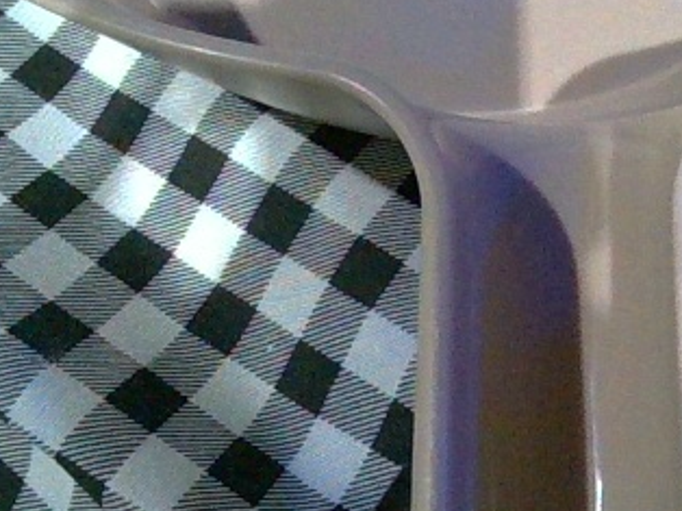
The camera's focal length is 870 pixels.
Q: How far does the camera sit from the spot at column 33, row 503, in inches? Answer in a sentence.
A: Along the camera's viewing axis, the spot at column 33, row 503 is 6.1 inches out.
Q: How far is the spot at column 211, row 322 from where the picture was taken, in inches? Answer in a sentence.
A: The scene depth at the spot at column 211, row 322 is 6.0 inches.
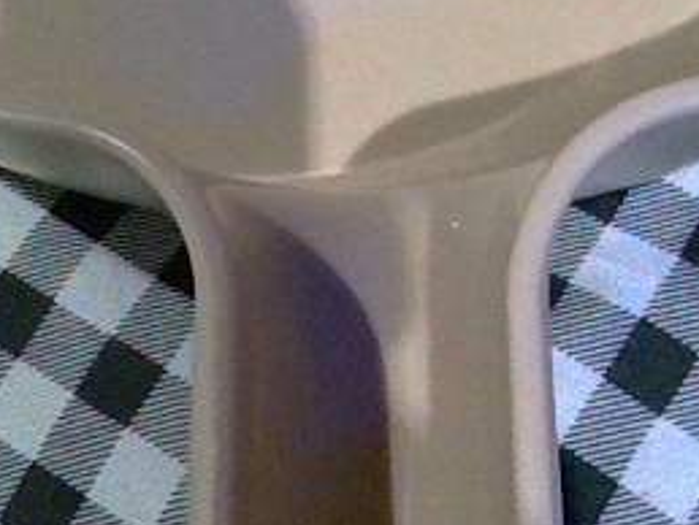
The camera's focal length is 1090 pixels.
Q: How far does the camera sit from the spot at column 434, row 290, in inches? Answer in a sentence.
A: Along the camera's viewing axis, the spot at column 434, row 290 is 4.1 inches out.
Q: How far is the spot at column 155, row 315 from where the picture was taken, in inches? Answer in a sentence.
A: The scene depth at the spot at column 155, row 315 is 5.8 inches.
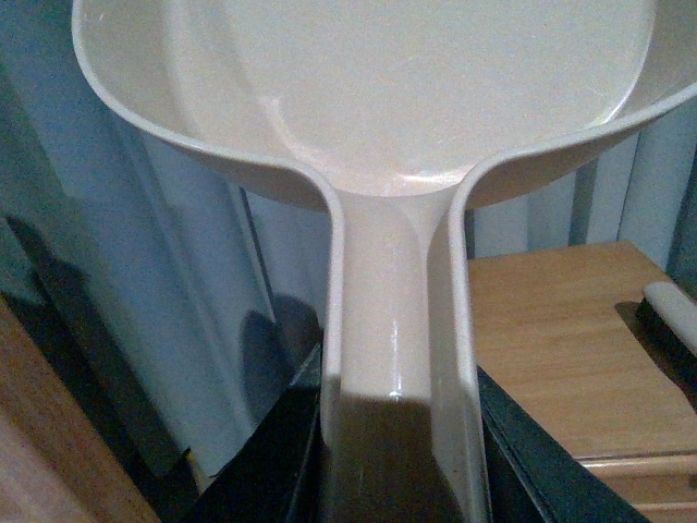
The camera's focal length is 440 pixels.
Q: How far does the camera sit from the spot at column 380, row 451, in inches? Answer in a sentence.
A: Along the camera's viewing axis, the spot at column 380, row 451 is 3.2 inches out.
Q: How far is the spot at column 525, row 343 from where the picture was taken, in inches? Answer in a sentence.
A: The scene depth at the spot at column 525, row 343 is 22.4 inches.
